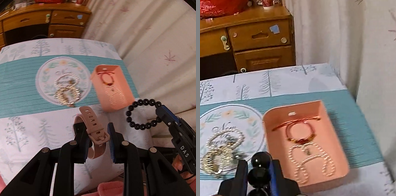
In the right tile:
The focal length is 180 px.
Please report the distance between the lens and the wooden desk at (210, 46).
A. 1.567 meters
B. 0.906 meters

B

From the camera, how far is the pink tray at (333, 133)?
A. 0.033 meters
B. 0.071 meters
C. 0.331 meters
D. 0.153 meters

C

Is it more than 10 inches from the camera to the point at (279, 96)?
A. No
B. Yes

B

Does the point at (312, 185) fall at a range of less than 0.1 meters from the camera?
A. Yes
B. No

B

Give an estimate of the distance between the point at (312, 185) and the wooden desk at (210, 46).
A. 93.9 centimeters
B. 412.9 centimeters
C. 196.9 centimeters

A

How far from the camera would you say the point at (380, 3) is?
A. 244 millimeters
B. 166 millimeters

A

